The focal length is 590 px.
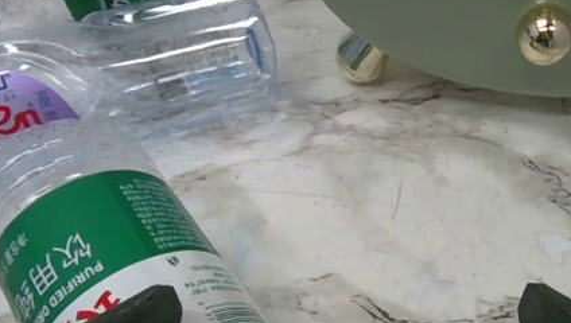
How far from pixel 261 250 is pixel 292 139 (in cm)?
6.2

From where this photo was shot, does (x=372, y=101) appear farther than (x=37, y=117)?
Yes

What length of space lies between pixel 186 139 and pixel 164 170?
0.78 inches

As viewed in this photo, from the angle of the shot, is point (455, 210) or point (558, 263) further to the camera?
point (455, 210)

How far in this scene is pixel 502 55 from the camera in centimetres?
24.3

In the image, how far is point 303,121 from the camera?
284 mm

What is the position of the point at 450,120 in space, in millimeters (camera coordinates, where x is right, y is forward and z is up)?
(80, 277, 20)

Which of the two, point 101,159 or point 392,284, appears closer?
point 101,159

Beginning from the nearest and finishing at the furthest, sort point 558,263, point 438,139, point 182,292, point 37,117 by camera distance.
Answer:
point 182,292 < point 558,263 < point 37,117 < point 438,139

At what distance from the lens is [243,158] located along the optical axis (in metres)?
0.273

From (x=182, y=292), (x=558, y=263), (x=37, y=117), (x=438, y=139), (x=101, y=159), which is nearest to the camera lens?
(x=182, y=292)

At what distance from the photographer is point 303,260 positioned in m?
0.235

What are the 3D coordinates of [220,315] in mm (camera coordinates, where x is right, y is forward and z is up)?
(-17, 158, -42)

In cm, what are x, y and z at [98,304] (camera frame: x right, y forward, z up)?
(-4.9, 16.1, -3.9)

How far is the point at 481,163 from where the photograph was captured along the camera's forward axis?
0.259 m

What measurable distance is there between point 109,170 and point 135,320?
0.264 feet

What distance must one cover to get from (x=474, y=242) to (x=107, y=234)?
14.2 centimetres

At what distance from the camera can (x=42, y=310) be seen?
0.169m

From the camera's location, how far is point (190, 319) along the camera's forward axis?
156 millimetres

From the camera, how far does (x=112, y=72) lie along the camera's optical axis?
0.881 feet

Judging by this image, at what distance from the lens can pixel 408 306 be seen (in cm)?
21.7

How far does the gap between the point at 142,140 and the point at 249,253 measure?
0.082 meters

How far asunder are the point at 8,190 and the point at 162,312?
0.083 meters
